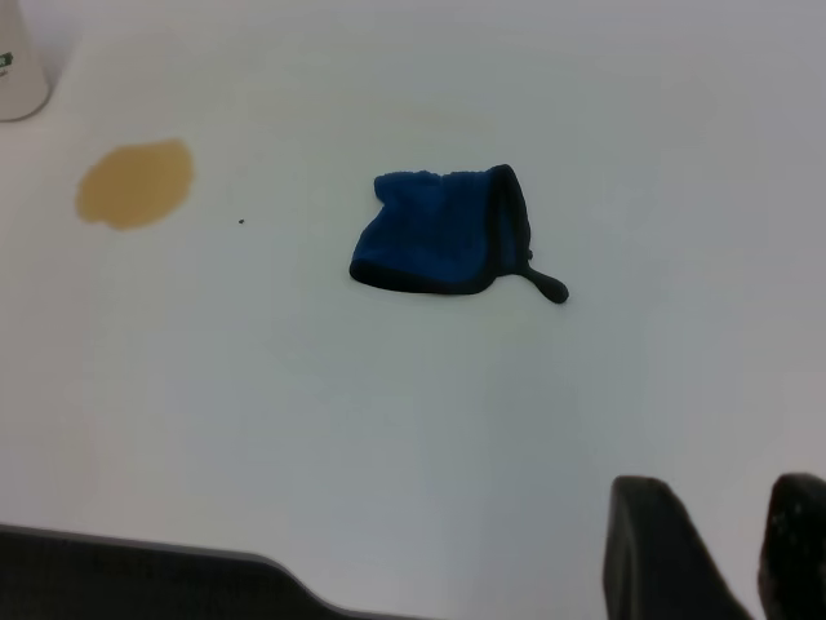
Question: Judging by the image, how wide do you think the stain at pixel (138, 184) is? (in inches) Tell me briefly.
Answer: The stain at pixel (138, 184) has a width of 3.4 inches.

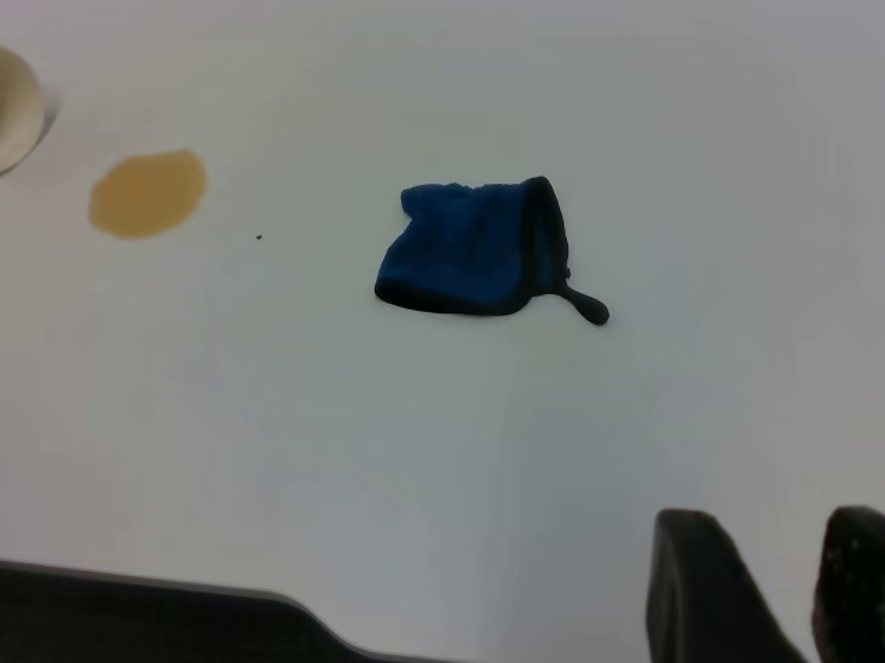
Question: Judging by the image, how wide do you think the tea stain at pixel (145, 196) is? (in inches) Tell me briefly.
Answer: The tea stain at pixel (145, 196) has a width of 3.2 inches.

